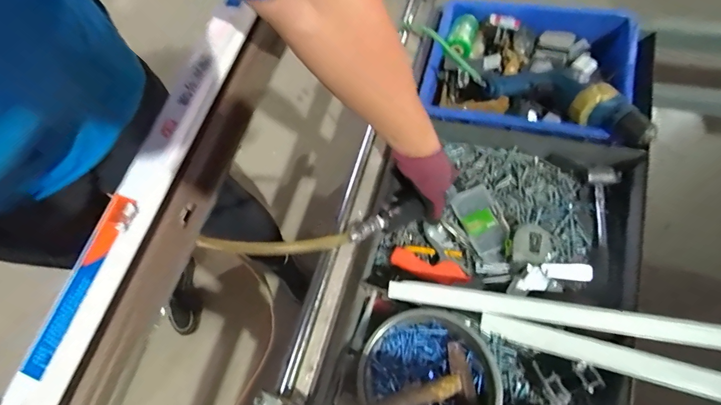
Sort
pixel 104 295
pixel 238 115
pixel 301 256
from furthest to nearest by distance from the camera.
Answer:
pixel 301 256 > pixel 238 115 > pixel 104 295

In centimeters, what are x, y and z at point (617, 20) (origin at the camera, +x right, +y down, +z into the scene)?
(46.1, -32.8, 68.2)

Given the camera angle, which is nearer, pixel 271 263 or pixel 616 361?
pixel 616 361

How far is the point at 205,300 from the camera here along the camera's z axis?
1.241 meters

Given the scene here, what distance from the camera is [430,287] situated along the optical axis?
58.6cm

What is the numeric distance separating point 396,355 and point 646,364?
0.342 meters

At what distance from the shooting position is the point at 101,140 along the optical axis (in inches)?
20.53

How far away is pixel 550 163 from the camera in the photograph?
71.8 centimetres

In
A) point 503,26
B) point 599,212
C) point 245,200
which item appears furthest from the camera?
point 245,200

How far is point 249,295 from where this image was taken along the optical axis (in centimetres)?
124.3

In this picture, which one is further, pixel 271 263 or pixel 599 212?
pixel 271 263

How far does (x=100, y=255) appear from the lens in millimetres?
329

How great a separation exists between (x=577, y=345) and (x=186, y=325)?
1.088 metres

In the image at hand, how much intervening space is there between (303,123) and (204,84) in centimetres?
99.7

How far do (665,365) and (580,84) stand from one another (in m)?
0.430

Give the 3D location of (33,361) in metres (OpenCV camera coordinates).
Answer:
(-0.260, 0.126, 0.301)

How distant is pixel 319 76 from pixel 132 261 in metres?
0.256

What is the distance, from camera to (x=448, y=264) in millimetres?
666

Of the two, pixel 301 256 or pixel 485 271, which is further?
pixel 301 256

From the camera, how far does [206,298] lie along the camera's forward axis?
1243 millimetres

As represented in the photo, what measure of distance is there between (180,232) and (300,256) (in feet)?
2.516

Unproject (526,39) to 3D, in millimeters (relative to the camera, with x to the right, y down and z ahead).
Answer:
(333, -327, 761)

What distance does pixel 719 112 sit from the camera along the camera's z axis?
86.3cm
